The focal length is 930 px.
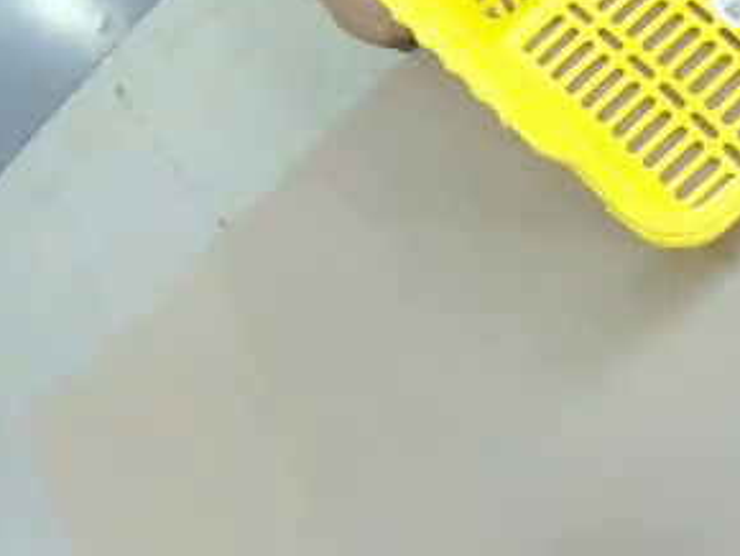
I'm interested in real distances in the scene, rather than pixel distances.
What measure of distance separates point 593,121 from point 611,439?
19.4cm

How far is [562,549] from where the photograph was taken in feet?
1.700

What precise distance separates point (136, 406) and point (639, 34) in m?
0.427

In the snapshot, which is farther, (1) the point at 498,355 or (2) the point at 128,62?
(2) the point at 128,62

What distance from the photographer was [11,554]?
5.724 feet

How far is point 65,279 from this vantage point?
1.810 meters

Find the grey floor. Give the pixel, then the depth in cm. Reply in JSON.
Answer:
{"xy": [62, 6], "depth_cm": 198.2}

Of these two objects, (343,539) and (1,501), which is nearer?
(343,539)

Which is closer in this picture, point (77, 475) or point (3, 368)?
point (77, 475)

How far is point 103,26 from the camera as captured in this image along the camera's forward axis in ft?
6.286

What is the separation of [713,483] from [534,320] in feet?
0.474

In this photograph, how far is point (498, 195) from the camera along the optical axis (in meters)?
0.575

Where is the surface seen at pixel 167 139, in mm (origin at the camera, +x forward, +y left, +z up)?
(1784, 398, 277)

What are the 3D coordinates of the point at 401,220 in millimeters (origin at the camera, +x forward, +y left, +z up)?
(596, -20, 37)

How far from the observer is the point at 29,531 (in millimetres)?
1736

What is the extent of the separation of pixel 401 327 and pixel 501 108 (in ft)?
0.747

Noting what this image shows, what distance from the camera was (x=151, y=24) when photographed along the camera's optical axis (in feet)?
6.115

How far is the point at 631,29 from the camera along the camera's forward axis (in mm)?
559
